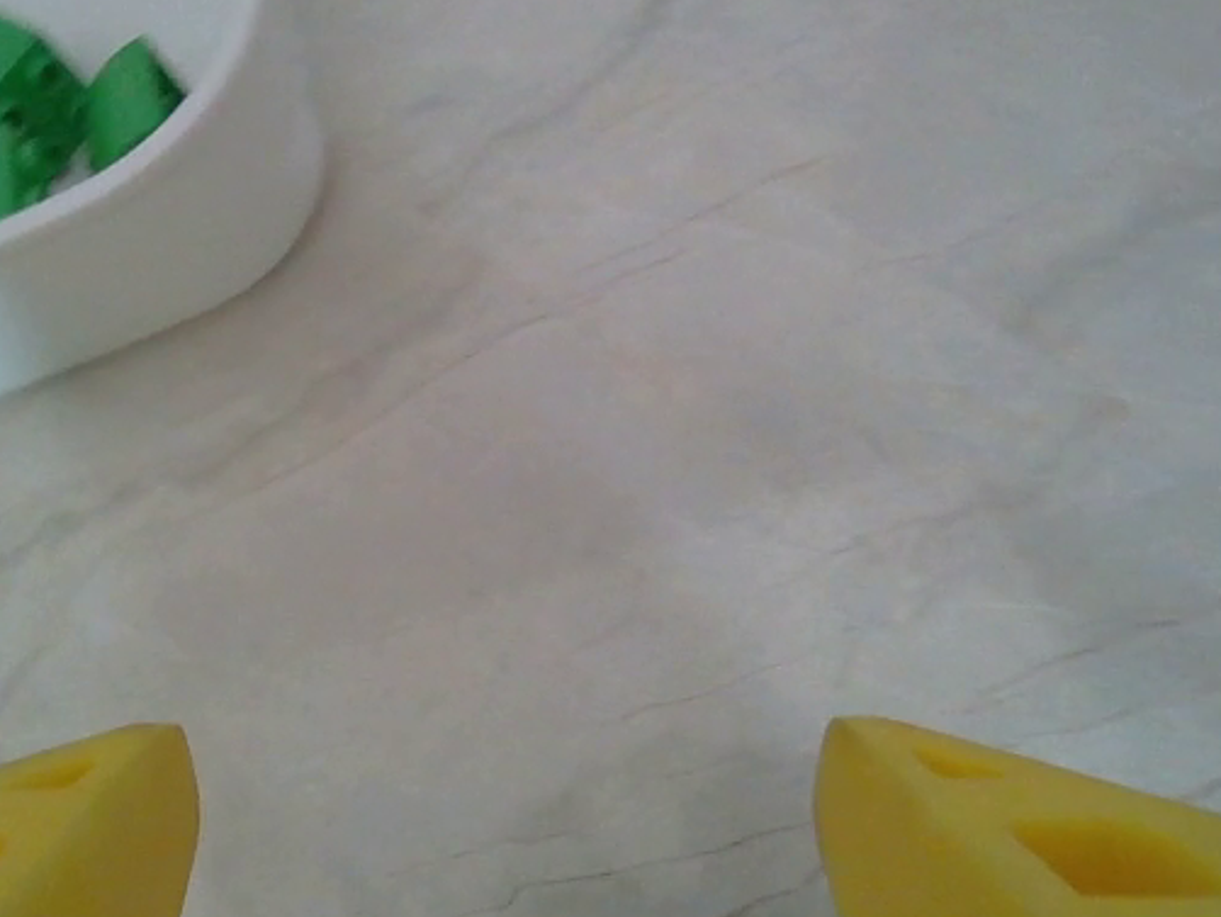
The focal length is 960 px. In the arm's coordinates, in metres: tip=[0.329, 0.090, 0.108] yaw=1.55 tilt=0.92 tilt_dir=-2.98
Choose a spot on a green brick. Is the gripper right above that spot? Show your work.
Green brick: at (134, 93)
Going straight down, the gripper lands at: (625, 812)
Error right in the picture ≈ -0.105 m
Error up in the picture ≈ 0.166 m
Picture right, in the arm's axes = (cos(yaw), sin(yaw)) = (cos(1.55), sin(1.55)) = (0.021, 1.000)
Picture up, in the arm's axes = (-sin(yaw), cos(yaw)) = (-1.000, 0.021)
Move = error right × picture right + error up × picture up = -0.105 × (0.021, 1.000) + 0.166 × (-1.000, 0.021) = (-0.168, -0.102) m
Goal = tip + move = (0.329, 0.090) + (-0.168, -0.102) = (0.161, -0.012) m
Distance to move = √((-0.168)² + (-0.102)²) = 0.197 m
Lined up (within 0.02 m)? 0.197 ≥ 0.02, so no
